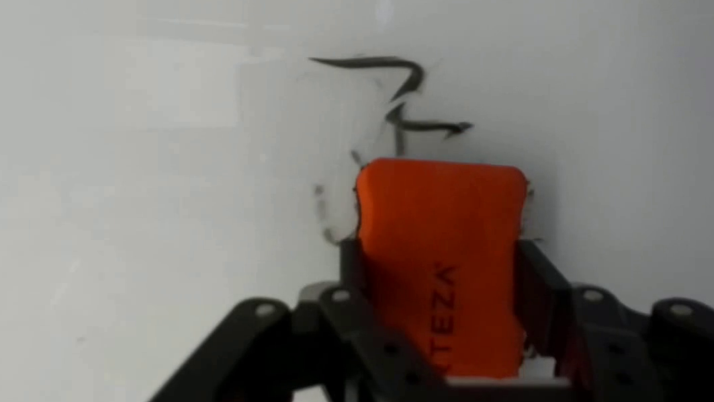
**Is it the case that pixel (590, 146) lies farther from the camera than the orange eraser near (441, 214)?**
yep

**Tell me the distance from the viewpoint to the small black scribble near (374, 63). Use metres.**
0.182 m

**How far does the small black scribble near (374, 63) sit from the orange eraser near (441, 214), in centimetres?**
6.3 cm

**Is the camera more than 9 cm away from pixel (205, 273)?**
yep

